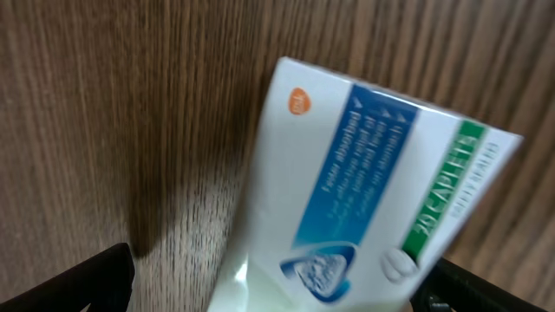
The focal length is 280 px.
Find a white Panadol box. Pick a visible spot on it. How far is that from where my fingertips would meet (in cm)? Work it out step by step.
Where the fingertips would meet: at (274, 258), depth ≈ 9.5 cm
White Panadol box: at (376, 165), depth ≈ 5.7 cm
Ahead = object depth − fingertip depth = 5.7 − 9.5 = -3.8 cm
Right of the fingertips ≈ 2.1 cm
Down from the fingertips ≈ -3.3 cm
Distance = √(ahead² + right² + down²) = √((-3.8)² + 2.1² + (-3.3)²) = 5.5 cm
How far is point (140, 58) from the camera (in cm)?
7.9
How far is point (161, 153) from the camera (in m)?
0.088
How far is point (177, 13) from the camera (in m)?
0.075
